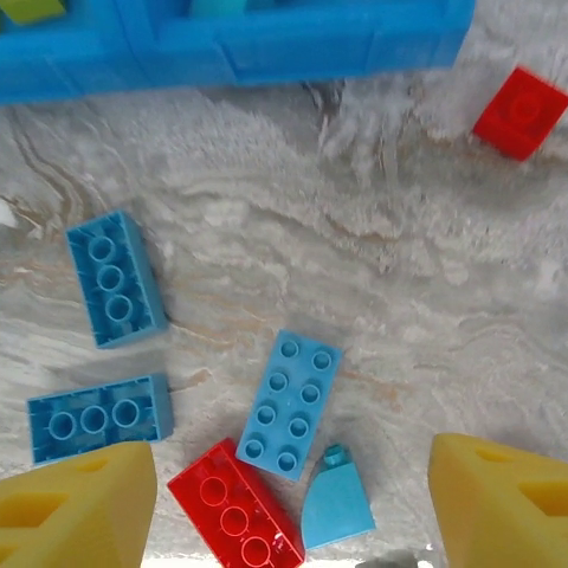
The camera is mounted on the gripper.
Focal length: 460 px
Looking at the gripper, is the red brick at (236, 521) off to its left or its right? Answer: It's left for the red brick at (236, 521).
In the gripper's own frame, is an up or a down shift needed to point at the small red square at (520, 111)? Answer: You'd move up.
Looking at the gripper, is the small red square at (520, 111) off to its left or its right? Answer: It's right for the small red square at (520, 111).
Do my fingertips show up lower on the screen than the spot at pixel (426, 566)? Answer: No.
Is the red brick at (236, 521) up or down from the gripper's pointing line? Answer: Move down.
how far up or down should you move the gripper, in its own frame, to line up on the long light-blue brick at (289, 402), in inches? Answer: It's 2.7 in down.
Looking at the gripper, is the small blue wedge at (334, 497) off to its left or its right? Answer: It's right for the small blue wedge at (334, 497).
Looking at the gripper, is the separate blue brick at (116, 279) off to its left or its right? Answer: It's left for the separate blue brick at (116, 279).
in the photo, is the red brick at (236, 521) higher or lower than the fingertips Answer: The red brick at (236, 521) is lower in the photo.
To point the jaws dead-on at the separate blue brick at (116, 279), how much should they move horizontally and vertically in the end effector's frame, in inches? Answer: Shift 3.4 in left and 1.0 in down.
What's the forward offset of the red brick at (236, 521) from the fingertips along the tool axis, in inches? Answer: 2.9 in ahead.
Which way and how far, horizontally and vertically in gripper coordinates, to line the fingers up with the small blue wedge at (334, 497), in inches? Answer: You'd move 0.8 in right and 3.7 in down.
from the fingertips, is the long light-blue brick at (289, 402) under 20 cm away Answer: Yes.
